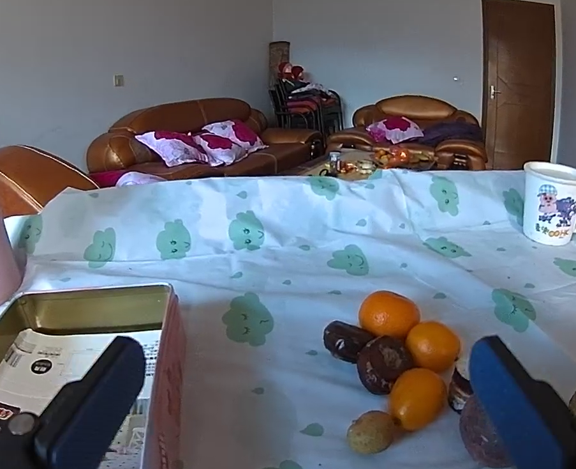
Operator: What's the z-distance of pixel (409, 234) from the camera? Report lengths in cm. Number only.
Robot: 49.6
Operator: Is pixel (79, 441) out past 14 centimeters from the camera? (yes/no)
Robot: no
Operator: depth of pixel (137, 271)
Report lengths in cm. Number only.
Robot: 41.9
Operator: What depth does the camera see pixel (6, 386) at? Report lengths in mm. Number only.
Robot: 222
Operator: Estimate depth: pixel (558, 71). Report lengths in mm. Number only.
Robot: 3290
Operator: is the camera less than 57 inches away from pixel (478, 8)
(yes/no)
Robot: no
